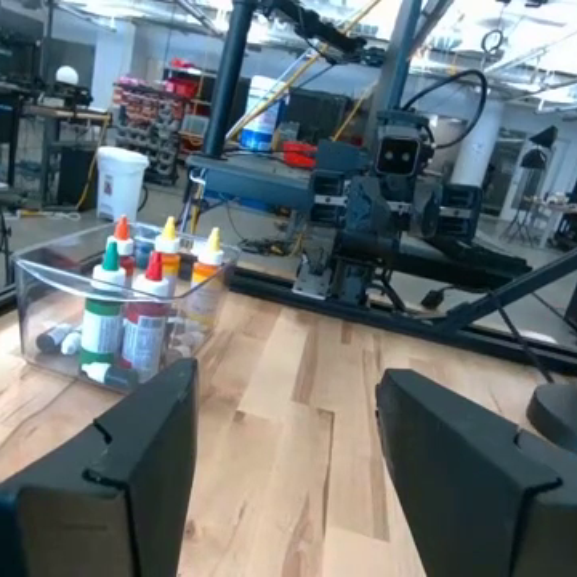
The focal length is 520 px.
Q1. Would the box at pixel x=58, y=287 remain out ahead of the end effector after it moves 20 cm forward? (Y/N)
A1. Y

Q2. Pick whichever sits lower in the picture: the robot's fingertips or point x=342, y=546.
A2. point x=342, y=546

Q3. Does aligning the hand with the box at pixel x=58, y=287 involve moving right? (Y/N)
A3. N

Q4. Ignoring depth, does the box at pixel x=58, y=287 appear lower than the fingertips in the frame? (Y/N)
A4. N

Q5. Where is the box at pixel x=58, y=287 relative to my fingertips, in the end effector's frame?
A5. left: 15.7 cm; down: 7.6 cm; forward: 28.4 cm

